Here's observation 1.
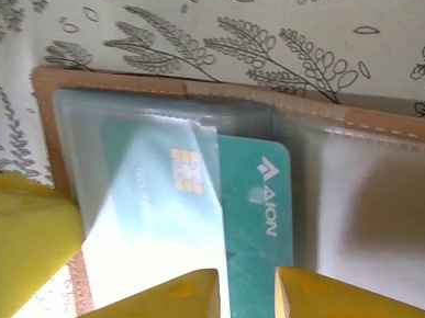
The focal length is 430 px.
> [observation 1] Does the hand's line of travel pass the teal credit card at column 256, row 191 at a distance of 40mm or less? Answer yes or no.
Yes
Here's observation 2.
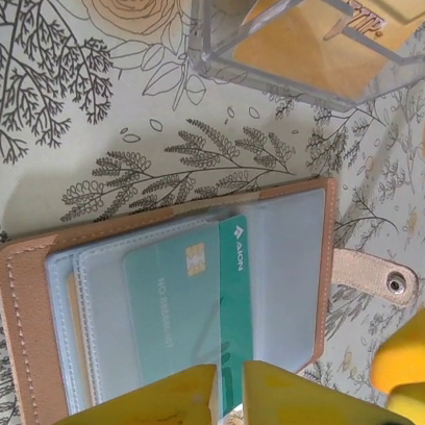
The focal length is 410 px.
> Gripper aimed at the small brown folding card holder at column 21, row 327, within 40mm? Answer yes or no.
No
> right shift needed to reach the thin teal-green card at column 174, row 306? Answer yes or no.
No
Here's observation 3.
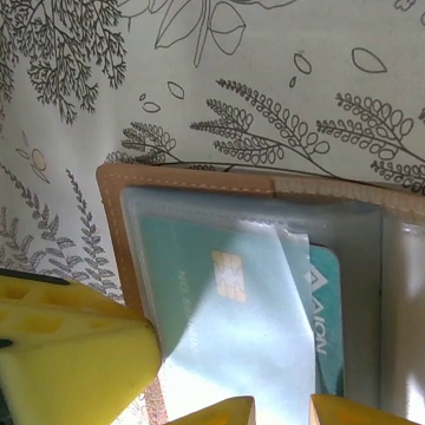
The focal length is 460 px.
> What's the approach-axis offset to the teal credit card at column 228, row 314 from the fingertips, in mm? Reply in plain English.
That'd be 17mm.
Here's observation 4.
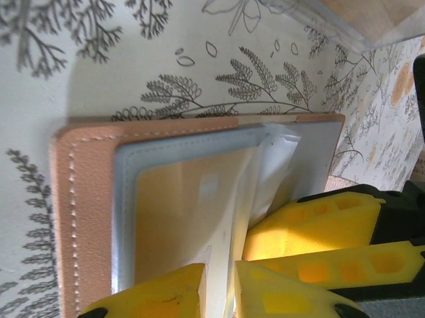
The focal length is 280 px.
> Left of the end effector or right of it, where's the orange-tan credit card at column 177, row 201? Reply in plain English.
Looks like left.
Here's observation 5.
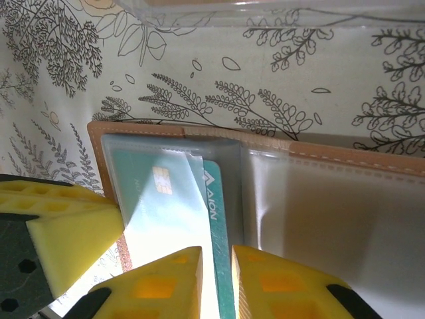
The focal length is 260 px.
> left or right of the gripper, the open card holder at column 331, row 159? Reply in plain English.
right
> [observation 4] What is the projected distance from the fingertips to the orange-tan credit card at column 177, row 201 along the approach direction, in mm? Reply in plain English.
About 9mm.
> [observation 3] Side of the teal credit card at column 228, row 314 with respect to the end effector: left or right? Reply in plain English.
Going by the photo, left.
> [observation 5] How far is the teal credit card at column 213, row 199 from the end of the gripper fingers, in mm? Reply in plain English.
The teal credit card at column 213, row 199 is 22mm away.
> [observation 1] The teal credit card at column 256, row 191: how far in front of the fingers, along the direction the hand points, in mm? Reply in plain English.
11mm in the pointing direction.
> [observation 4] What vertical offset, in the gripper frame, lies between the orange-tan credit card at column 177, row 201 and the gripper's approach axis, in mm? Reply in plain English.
Shift 24mm up to line up.
